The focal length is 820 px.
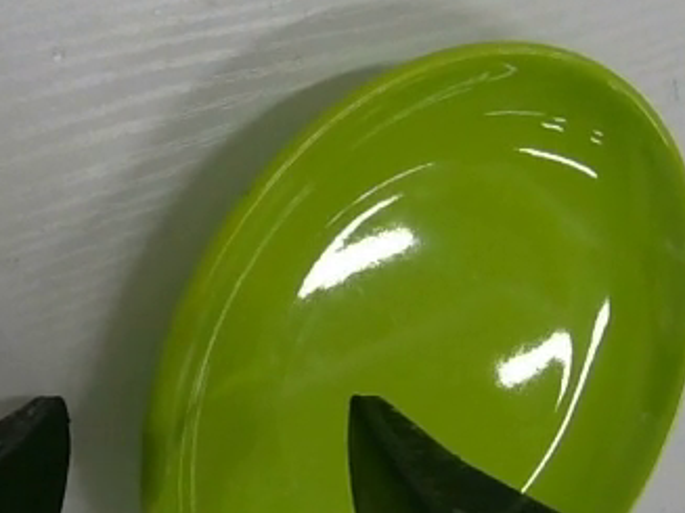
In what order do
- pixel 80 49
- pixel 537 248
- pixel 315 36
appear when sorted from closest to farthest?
pixel 80 49, pixel 315 36, pixel 537 248

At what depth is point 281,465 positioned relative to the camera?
17.3 centimetres

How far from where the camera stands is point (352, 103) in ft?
0.482

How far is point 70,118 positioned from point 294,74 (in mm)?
43

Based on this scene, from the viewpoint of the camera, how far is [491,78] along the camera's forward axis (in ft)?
0.544

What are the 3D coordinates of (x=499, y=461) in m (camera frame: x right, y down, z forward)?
(0.038, 0.051, 0.206)

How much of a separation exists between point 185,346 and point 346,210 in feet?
0.139

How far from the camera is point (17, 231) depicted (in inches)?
5.11

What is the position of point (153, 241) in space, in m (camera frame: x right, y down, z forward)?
(-0.034, -0.003, 0.144)

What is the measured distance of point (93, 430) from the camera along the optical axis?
0.479 ft

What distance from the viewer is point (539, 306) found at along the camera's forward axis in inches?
7.86

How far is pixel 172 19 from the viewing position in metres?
0.137

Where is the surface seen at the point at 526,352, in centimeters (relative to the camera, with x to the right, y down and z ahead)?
(4.3, 2.3, 20.2)

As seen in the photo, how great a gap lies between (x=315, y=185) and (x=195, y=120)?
0.082 feet

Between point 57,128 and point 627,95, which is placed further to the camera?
point 627,95

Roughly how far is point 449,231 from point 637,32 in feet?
0.215

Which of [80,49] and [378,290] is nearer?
[80,49]

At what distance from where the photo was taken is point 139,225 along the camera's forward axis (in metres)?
0.142

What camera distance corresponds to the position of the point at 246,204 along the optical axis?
0.473 feet

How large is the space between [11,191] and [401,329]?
0.296ft

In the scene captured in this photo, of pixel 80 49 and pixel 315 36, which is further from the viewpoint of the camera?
pixel 315 36

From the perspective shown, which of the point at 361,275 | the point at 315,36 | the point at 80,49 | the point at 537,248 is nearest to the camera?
the point at 80,49
